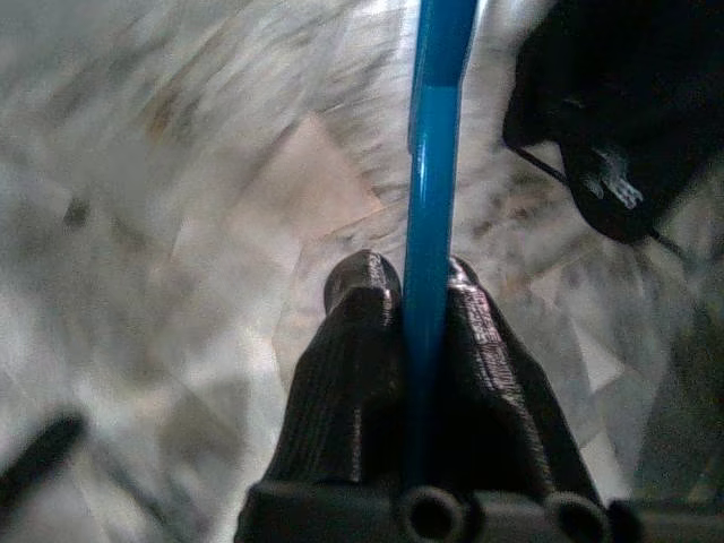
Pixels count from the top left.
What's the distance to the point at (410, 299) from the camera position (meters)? 0.069 m
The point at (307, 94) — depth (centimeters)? 97.9 cm
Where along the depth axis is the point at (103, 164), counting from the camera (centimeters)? 82.6 cm
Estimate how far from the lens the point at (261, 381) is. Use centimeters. 72.8 cm
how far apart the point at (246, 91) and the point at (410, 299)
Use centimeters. 98.1 cm
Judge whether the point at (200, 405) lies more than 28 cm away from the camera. Yep
